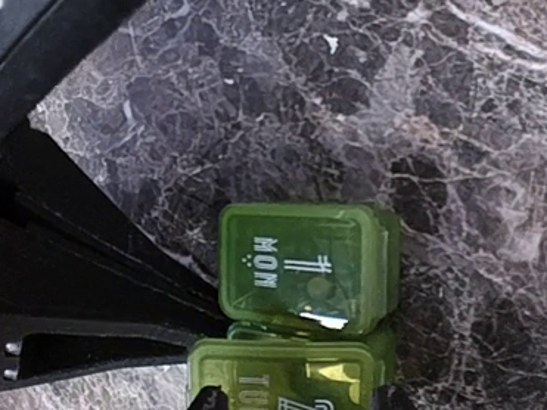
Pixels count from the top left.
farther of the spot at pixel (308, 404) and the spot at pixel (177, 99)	spot at pixel (177, 99)
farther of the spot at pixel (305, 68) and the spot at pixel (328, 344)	spot at pixel (305, 68)
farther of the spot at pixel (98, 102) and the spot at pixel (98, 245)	spot at pixel (98, 102)
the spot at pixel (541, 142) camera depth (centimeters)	10.5
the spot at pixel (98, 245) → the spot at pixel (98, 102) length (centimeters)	9.4
